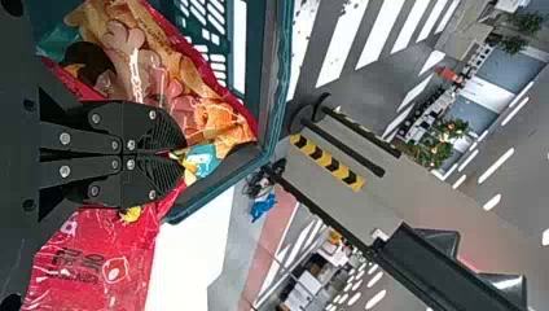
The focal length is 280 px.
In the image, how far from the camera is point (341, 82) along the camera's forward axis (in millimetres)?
2851

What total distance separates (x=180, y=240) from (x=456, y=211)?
255.4 centimetres

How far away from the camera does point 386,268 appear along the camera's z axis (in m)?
1.542

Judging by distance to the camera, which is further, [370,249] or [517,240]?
[517,240]

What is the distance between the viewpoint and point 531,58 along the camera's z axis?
10379mm

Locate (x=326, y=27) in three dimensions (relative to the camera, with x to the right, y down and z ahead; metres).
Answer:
(0.379, -0.919, 2.032)

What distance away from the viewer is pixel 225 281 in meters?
4.117

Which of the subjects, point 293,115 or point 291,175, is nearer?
point 293,115

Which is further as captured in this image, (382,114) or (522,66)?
(522,66)

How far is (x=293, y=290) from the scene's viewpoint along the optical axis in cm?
1073.8

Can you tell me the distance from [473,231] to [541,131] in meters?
5.591

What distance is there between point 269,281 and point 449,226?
5.690 metres

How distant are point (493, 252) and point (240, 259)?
9.559 ft

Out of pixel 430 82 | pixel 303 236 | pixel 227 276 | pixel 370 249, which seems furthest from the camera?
pixel 430 82

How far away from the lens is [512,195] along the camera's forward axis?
4949 millimetres

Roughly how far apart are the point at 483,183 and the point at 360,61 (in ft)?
19.839

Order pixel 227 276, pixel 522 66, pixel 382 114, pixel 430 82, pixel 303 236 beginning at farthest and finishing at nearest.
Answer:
pixel 522 66
pixel 430 82
pixel 303 236
pixel 382 114
pixel 227 276

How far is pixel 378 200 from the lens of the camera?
233.0 cm

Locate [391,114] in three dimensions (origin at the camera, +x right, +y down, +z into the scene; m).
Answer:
(2.565, -0.869, 6.143)

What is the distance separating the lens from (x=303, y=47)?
6.400ft

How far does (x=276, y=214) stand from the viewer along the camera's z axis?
3.976 meters

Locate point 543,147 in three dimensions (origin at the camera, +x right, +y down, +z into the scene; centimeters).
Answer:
(511.6, -13.7, 530.9)

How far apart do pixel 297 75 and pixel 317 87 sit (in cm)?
46.1
